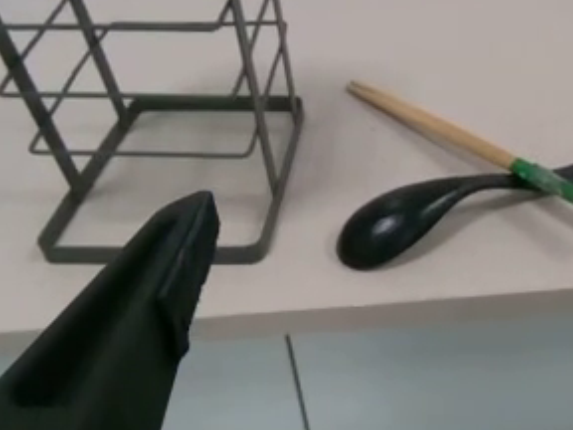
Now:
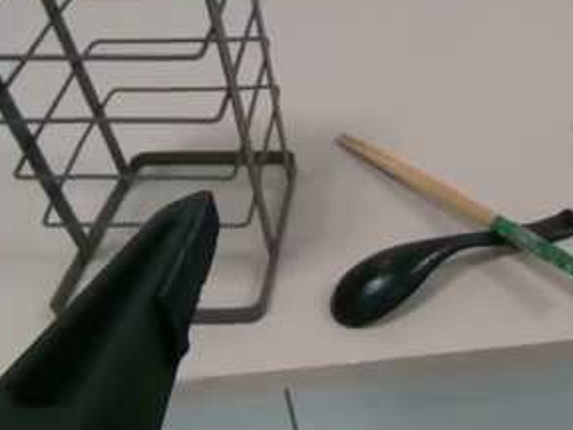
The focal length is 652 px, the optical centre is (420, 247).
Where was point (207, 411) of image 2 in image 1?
[207, 355]
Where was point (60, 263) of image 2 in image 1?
[51, 201]
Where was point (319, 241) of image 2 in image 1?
[326, 185]
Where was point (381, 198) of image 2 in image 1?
[392, 143]
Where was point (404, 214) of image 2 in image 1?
[417, 157]
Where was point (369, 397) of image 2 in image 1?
[376, 347]
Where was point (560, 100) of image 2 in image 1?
out of view
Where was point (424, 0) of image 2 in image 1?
out of view
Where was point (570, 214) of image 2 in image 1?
out of view
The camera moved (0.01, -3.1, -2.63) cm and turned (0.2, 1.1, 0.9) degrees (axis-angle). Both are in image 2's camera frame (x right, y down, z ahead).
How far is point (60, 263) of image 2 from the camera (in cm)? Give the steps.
Match in image 1: (51, 201)
Lens distortion: small
Without the rotation = (51, 201) rotated by (-0.2, -1.1, -0.9) degrees = (34, 209)
Shift in y = 209 - 263 = -54 px
Pixels from centre = 209 - 247 = -38 px
Depth = (focal length · move down - pixels from centre · move ahead) / shift = (652 · (-3.1) - (-38) · (-2.63)) / (-54) = (-2021.2 - 99.94) / (-54) = -2121.14 / (-54) = 39.3 cm
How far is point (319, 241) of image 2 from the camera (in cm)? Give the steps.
Match in image 1: (326, 185)
Lens distortion: small
Without the rotation = (326, 185) rotated by (-0.2, -1.1, -0.9) degrees = (312, 189)
Shift in y = 189 - 241 = -52 px
Pixels from centre = 189 - 247 = -58 px
Depth = (focal length · move down - pixels from centre · move ahead) / shift = (652 · (-3.1) - (-58) · (-2.63)) / (-52) = (-2021.2 - 152.54) / (-52) = -2173.74 / (-52) = 41.8 cm
